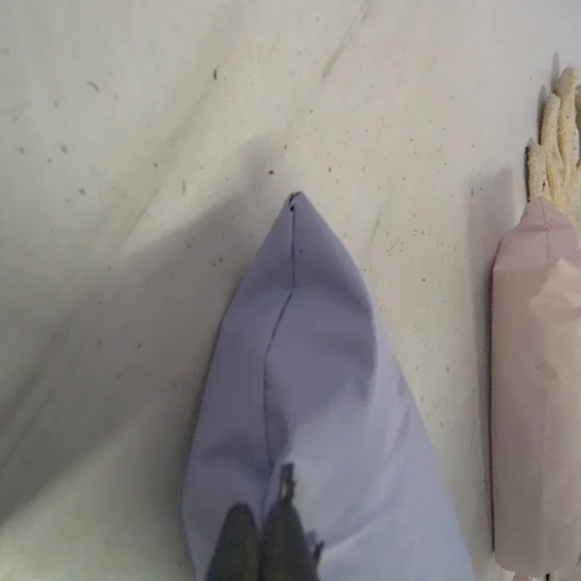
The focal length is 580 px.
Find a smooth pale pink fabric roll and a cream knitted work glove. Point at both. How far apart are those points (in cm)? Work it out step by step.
Smooth pale pink fabric roll: at (549, 312), depth ~ 25.1 cm
Cream knitted work glove: at (560, 158), depth ~ 36.5 cm
Difference in the image plane ~ 9.5 cm
Depth difference = 36.5 - 25.1 = 11.4 cm
Total distance = sqrt(difference in the image plane**2 + depth difference**2) = sqrt(9.5**2 + 11.4**2) = 14.8 cm
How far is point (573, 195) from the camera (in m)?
0.400
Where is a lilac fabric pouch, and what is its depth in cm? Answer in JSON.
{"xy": [308, 398], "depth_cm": 11.0}
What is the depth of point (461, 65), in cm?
23.8
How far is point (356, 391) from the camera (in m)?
0.115
